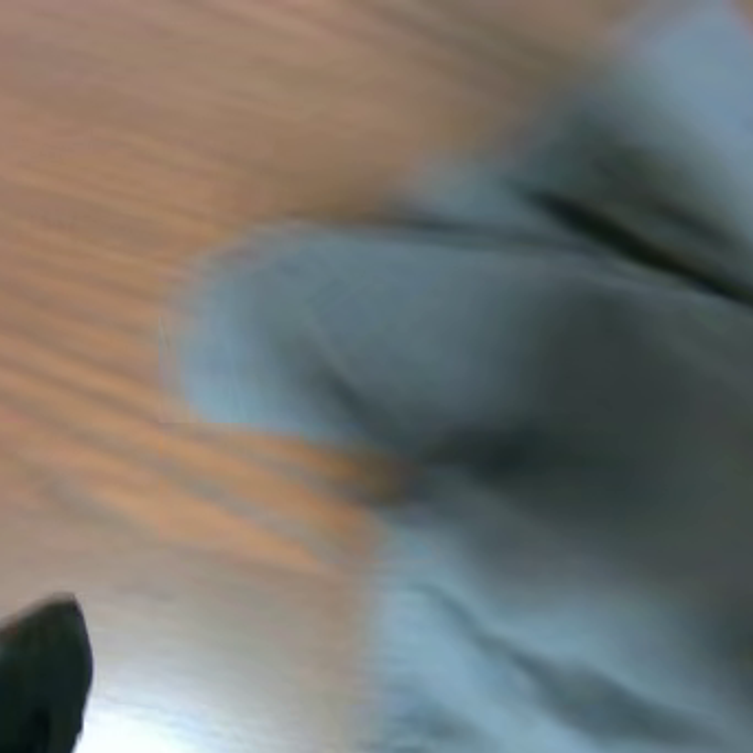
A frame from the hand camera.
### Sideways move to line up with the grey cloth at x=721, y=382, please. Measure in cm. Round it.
right 11 cm

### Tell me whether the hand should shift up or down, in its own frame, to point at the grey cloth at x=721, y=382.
down

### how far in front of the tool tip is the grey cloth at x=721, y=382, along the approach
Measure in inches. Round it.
approximately 7 in

